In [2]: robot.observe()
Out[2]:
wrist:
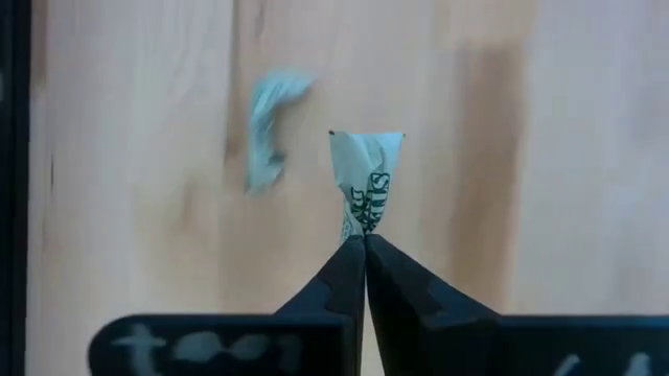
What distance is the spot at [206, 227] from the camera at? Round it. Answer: 16 centimetres
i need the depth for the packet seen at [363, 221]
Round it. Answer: 10 centimetres
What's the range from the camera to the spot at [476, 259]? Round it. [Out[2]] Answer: 15 centimetres
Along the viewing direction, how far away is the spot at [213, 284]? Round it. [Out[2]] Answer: 16 centimetres
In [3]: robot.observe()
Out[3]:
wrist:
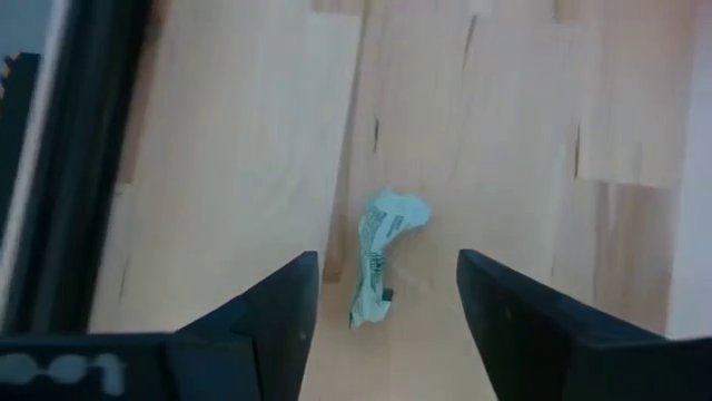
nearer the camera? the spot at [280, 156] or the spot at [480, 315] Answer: the spot at [480, 315]
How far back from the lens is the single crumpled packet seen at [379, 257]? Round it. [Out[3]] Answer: 13 centimetres
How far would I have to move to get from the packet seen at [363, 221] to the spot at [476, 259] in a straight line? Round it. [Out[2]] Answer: 7 centimetres
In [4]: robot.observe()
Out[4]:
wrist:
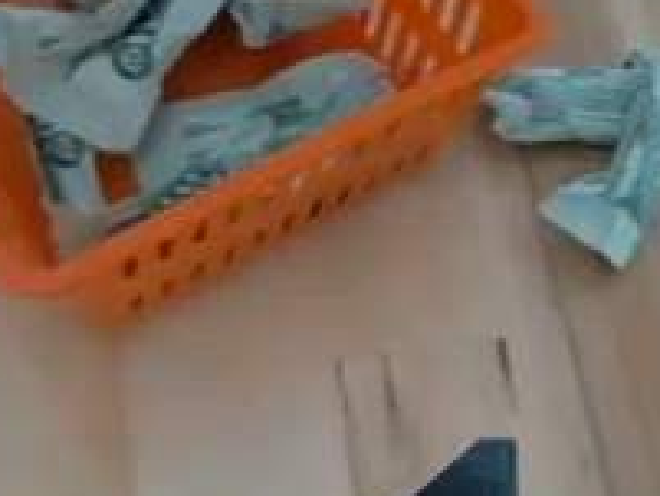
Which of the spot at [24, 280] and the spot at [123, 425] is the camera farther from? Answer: the spot at [123, 425]
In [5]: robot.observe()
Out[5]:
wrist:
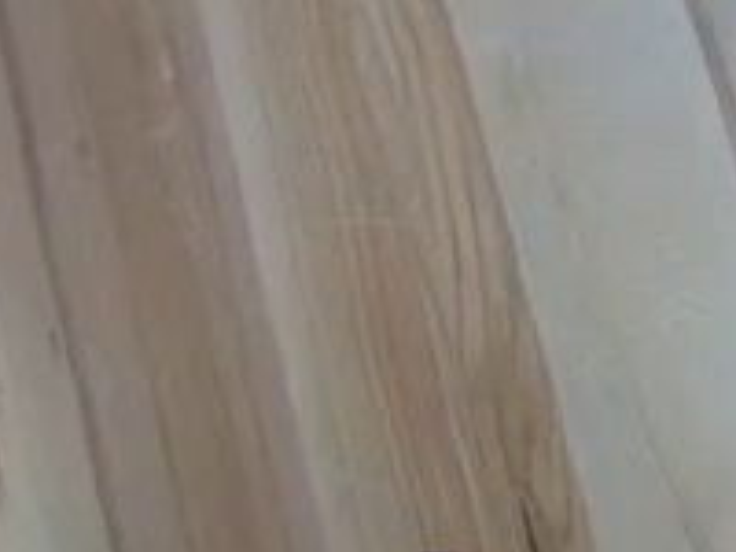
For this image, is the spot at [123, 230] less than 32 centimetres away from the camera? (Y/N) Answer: Y
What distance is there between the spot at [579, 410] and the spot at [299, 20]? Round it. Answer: 8 centimetres
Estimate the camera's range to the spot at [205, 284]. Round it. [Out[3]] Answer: 15 centimetres
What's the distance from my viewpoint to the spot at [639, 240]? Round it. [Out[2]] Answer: 15 centimetres
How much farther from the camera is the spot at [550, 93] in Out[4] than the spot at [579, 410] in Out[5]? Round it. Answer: 5 centimetres
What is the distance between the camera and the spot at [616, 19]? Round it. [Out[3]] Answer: 14 centimetres
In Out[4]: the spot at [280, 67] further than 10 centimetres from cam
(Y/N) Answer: Y
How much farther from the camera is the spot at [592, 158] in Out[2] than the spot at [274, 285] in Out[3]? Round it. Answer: 7 centimetres
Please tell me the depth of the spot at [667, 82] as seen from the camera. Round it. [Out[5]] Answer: 23 centimetres
